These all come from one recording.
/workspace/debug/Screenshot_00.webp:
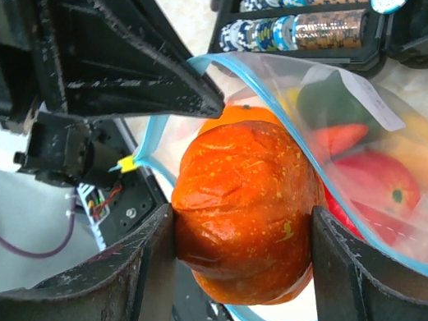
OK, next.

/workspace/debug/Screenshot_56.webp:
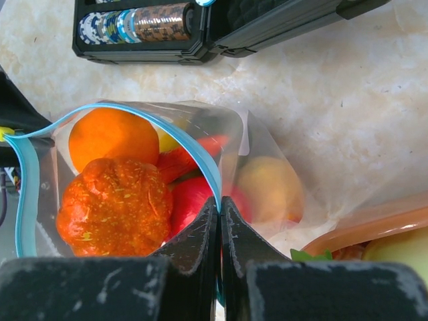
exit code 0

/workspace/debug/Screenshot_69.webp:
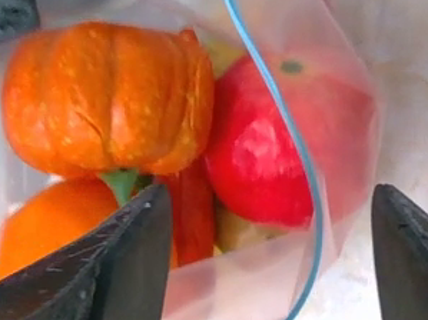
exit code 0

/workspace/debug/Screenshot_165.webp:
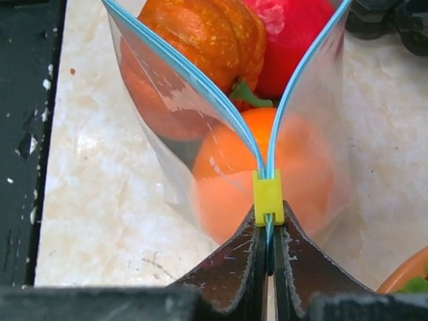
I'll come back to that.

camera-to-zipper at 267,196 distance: 5 inches
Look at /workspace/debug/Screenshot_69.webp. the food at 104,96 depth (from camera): 8 inches
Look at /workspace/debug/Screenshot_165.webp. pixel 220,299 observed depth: 3 inches
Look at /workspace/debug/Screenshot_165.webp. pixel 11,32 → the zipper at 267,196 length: 16 inches
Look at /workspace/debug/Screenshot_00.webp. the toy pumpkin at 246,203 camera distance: 5 inches
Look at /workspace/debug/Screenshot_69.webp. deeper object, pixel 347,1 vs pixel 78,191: Pixel 347,1
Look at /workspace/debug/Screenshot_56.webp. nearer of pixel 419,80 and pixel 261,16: Pixel 261,16
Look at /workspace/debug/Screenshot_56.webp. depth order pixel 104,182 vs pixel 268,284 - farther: Pixel 104,182
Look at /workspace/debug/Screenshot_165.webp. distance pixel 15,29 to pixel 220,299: 18 inches
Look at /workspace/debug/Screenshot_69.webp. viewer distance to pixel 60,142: 8 inches
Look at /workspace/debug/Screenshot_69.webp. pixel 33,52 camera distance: 8 inches
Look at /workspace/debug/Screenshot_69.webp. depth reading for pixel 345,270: 14 inches
